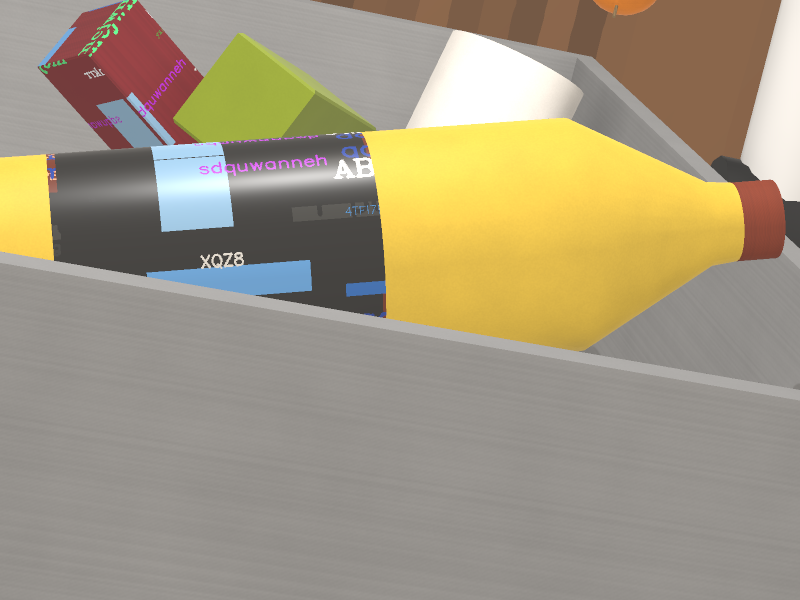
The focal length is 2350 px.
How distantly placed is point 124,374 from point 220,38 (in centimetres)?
59.3

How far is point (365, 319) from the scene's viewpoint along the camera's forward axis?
736mm

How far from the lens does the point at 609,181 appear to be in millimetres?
847

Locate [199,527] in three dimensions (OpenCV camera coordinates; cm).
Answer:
(-6.3, 7.2, 74.2)

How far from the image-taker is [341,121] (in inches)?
43.14

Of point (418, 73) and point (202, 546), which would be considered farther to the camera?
point (418, 73)

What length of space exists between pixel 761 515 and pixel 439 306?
141 mm

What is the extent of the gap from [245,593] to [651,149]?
1.560 ft

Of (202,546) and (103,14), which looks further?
(103,14)

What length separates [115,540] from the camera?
2.426ft

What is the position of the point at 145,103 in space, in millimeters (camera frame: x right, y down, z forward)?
(-119, -92, 1101)

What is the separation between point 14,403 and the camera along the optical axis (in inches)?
28.37

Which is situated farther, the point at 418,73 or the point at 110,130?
the point at 418,73

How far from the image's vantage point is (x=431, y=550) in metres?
0.757

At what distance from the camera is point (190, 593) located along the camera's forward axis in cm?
74.9

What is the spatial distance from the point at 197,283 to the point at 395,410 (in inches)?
4.44

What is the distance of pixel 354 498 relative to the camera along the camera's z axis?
747mm
